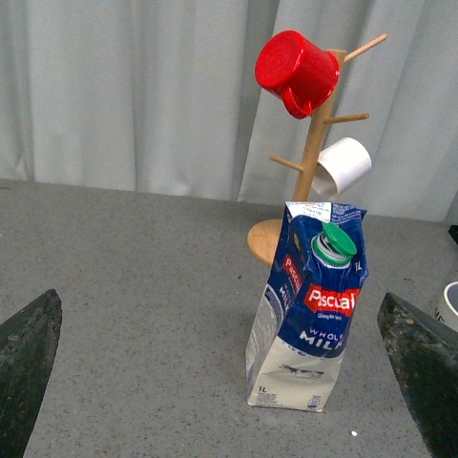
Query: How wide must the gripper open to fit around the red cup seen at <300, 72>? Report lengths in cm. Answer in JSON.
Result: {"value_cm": 9.2}
